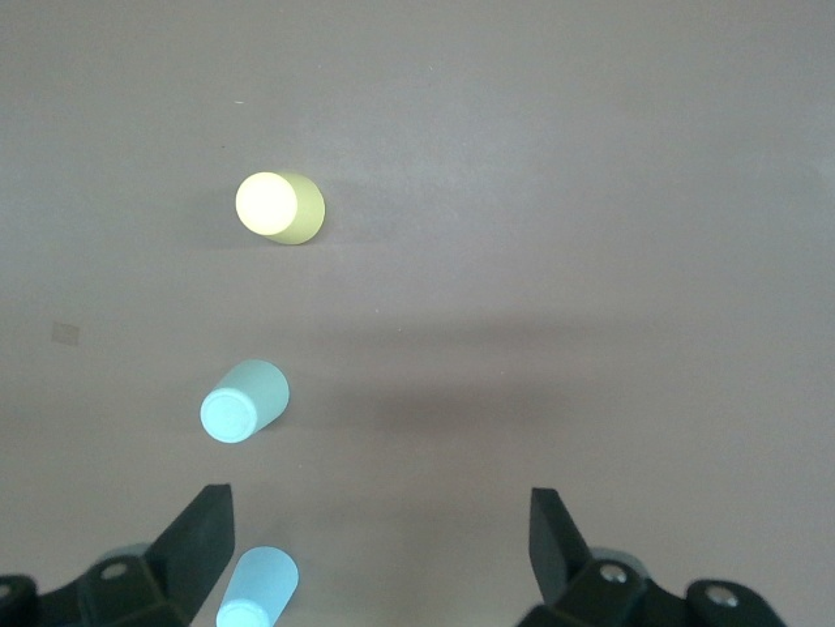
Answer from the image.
Can you confirm the mint cup at (251, 397) lies to the right of the end effector? (Y/N)
N.
Measured only along the gripper's pointing direction, how far away from the fingertips is the mint cup at (251, 397)?
32.0 cm.
